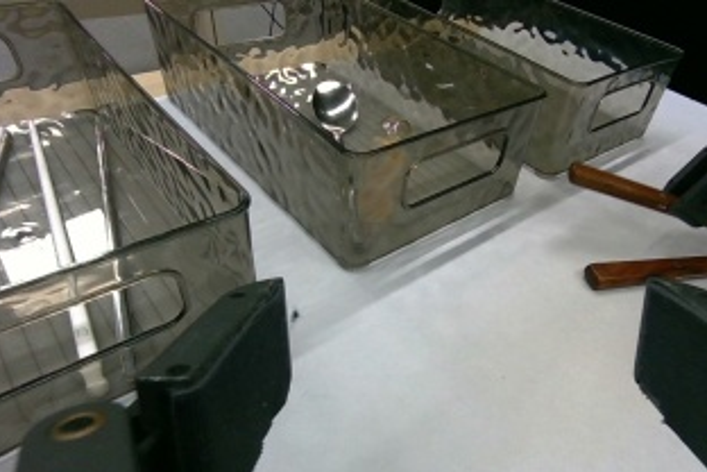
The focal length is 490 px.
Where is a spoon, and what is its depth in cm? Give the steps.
Location: (334, 96)
Opposite edges: (313, 110), (356, 110)
Apparent size = 356 - 313 = 43 px
Actual size: about 3.3 cm
Depth = focal length * actual size / apparent size = 490 * 3.3 / 43 = 37.6 cm
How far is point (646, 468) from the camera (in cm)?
21.6
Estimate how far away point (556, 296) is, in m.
0.288
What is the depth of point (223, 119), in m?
0.328
